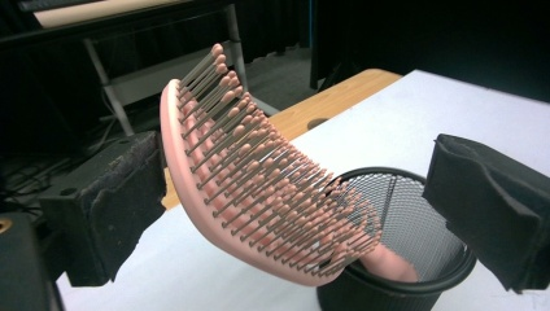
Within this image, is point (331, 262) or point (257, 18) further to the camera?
point (257, 18)

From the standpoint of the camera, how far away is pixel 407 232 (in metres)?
0.21

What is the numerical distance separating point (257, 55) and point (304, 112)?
81.31 inches

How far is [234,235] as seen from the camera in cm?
8.9

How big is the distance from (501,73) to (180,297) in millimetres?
1119

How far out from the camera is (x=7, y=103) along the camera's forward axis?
1.24m

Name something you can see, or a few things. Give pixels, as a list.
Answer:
- black wire-mesh cylindrical cup (419, 227)

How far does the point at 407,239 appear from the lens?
0.21 meters

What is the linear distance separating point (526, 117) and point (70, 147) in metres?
1.69

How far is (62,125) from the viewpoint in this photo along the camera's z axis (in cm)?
130.4

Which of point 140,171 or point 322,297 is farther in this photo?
point 322,297

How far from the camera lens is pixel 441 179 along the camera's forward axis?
0.08m

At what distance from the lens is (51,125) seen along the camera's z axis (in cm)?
129.8

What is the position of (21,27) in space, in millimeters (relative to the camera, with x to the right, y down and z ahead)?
(-889, -449, 982)

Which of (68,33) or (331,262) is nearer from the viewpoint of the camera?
(331,262)

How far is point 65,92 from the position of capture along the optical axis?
1.33 metres

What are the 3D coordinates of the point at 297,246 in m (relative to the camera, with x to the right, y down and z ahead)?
(0.009, 0.036, 0.111)

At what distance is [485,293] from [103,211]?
278 mm
